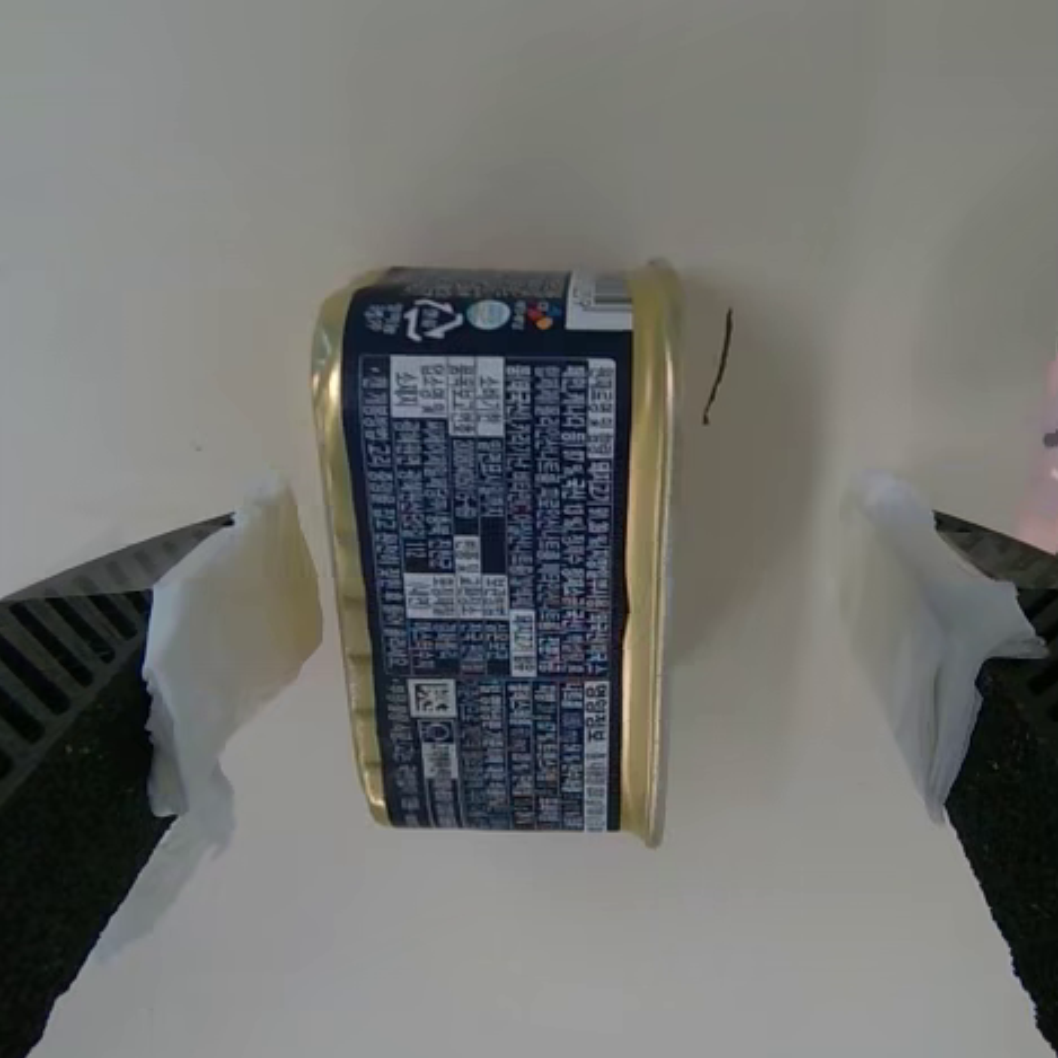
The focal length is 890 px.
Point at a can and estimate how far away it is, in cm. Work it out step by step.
Location: (495, 407)
Edges: (333, 542), (666, 554)
Size in the image = sqrt((666 - 333)^2 + (554 - 542)^2) = 333 px
True size: about 4.7 cm
Distance from the camera = focal length * true size / size in the image = 890 * 4.7 / 333 = 12.6 cm
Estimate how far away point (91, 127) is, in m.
0.147
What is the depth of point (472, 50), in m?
0.148
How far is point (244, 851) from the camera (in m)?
0.211
